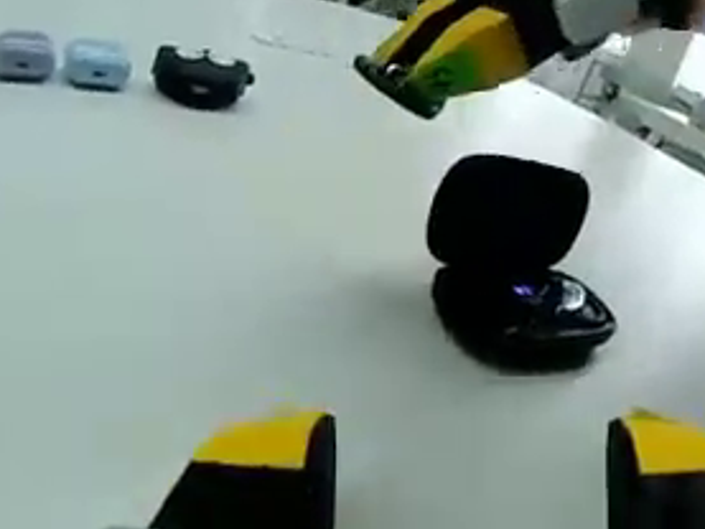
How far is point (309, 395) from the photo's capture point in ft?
0.567

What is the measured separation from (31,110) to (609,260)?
1.252 ft

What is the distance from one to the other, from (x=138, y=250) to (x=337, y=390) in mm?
96

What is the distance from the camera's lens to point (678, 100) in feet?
13.070

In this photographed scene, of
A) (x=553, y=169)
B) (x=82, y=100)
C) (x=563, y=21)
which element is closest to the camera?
(x=563, y=21)

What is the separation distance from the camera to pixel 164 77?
338mm

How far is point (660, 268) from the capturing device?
1.152 ft

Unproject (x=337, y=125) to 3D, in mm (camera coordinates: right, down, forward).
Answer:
(-13, -105, 403)

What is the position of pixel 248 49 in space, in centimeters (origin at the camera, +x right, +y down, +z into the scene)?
(-11.8, -22.0, 53.2)

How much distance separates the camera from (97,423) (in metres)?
0.136

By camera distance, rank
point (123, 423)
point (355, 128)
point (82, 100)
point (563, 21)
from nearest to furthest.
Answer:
point (123, 423), point (563, 21), point (82, 100), point (355, 128)

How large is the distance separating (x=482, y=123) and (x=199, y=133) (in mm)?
352

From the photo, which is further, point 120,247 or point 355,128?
point 355,128

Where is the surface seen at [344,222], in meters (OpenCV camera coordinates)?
(-0.004, -0.021, 0.279)

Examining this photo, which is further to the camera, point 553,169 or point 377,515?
point 553,169

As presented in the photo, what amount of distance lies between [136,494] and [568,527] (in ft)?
0.408

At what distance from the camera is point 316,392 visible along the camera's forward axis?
17.4 centimetres

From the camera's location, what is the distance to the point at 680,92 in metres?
3.979

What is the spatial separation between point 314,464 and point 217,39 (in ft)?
1.740

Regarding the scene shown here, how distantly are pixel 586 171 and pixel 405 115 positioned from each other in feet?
0.677

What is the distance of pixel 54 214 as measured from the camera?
20.2cm

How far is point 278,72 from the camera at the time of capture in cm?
48.8

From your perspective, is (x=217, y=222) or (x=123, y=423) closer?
(x=123, y=423)
